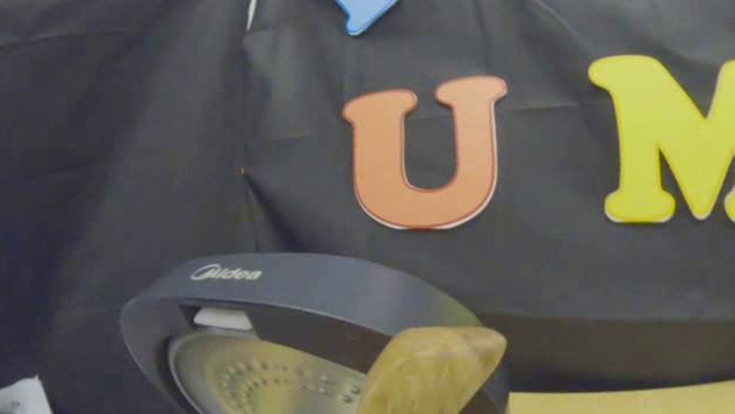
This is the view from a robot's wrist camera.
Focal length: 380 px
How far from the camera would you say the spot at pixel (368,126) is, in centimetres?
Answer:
75.7 centimetres.
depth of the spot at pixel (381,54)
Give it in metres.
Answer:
0.748 metres.
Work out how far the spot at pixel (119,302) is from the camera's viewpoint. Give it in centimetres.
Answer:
67.7 centimetres.
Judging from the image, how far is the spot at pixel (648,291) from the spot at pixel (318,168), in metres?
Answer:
0.683 metres.
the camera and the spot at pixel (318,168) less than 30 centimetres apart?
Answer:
No.
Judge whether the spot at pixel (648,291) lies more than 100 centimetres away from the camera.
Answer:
No.
